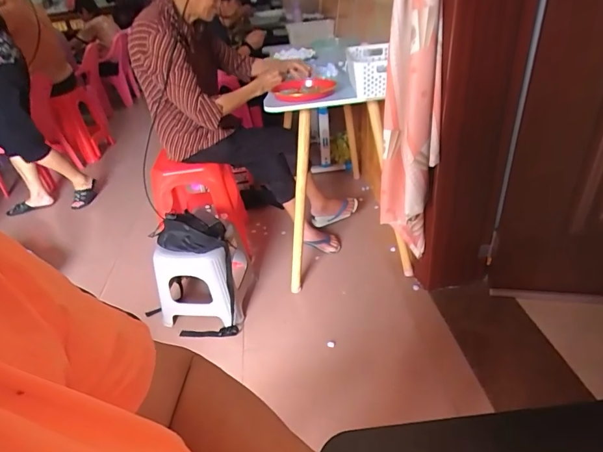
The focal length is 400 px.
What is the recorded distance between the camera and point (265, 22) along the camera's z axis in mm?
2619

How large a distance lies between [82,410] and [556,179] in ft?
4.738

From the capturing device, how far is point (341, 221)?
6.361 ft

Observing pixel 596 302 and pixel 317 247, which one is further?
pixel 317 247

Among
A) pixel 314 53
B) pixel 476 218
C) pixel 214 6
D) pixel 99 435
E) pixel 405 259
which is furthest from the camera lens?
pixel 314 53

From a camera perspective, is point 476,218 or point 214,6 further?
point 476,218

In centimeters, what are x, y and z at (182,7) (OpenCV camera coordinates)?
(-37.0, -67.9, 123.2)

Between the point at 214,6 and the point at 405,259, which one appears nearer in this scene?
the point at 214,6

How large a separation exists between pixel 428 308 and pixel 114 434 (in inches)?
55.72

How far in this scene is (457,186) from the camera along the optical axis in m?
1.348

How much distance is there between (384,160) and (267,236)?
78.4cm

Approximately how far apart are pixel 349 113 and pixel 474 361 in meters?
1.405

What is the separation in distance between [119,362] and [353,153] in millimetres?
2321

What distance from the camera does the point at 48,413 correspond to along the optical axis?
178 millimetres

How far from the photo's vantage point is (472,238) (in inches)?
58.27

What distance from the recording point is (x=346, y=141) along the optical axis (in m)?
2.413

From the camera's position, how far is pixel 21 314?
0.186m

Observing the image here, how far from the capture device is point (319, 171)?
2.402 meters

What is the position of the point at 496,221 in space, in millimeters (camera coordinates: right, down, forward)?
(706, -15, 1440)

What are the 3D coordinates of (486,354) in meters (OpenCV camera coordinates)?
(0.669, 0.464, 1.437)

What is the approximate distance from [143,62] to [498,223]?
132.9 cm

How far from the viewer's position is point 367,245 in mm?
1812

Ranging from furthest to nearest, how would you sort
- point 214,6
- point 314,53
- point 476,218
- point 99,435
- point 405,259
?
point 314,53 > point 405,259 > point 476,218 > point 214,6 > point 99,435
